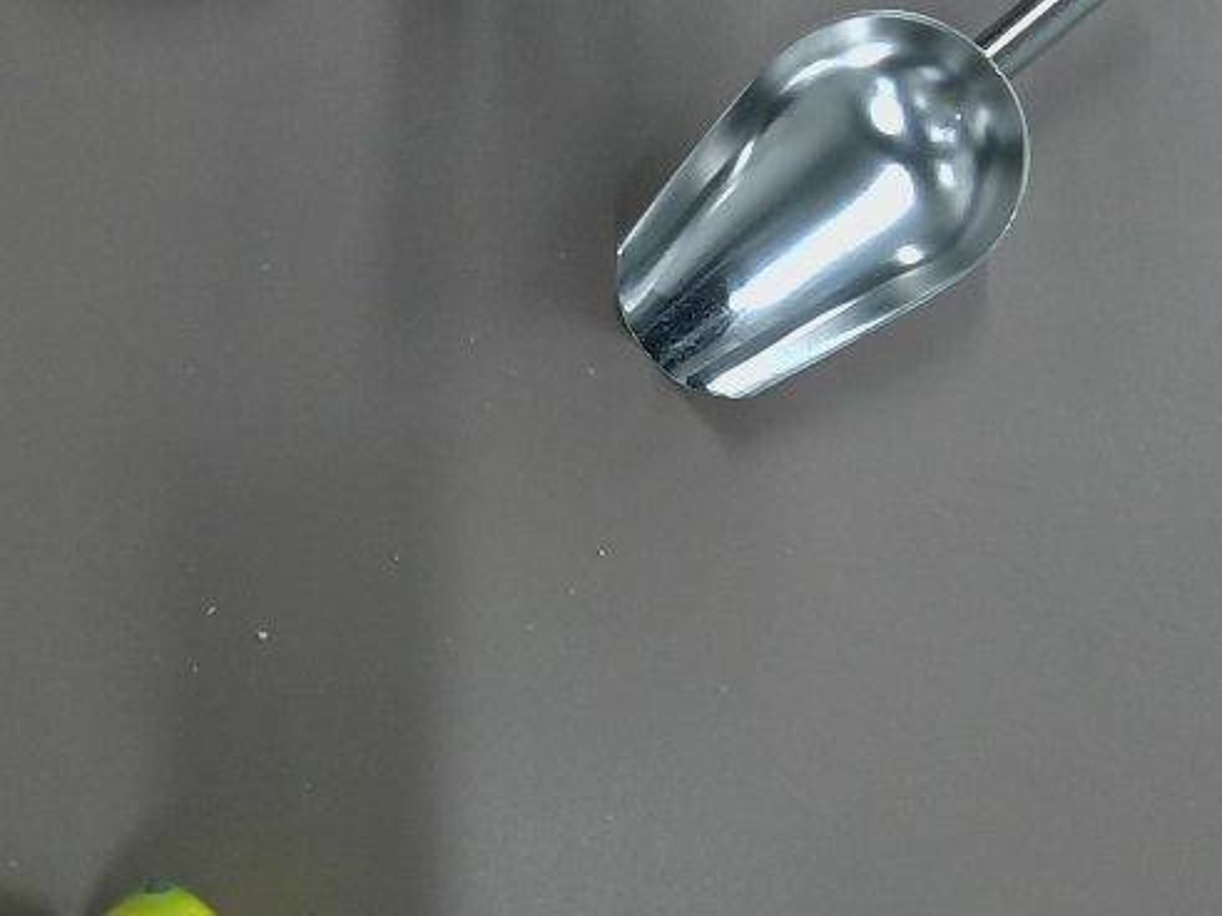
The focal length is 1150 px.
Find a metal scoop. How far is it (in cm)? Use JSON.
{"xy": [859, 175], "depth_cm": 39.7}
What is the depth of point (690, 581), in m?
0.397
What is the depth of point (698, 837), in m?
0.384
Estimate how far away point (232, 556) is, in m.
0.394
